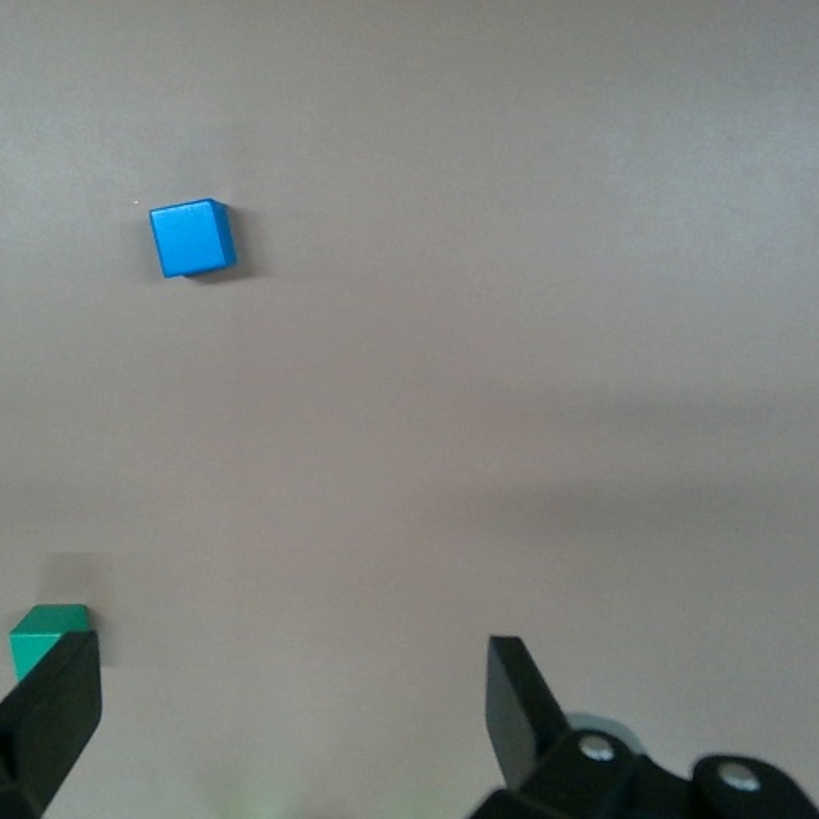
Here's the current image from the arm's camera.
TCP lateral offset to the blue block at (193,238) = left 9.6 centimetres
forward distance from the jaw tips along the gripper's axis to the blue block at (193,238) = 34.1 centimetres
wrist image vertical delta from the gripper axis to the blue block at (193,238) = up 14.9 centimetres
